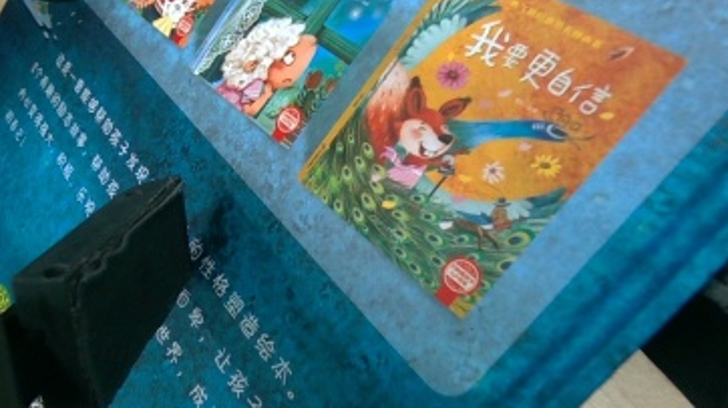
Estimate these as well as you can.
Measured across, the book at (509, 89) comes to 58 millimetres.
The distance from the camera to the book at (509, 89) is 82 millimetres.
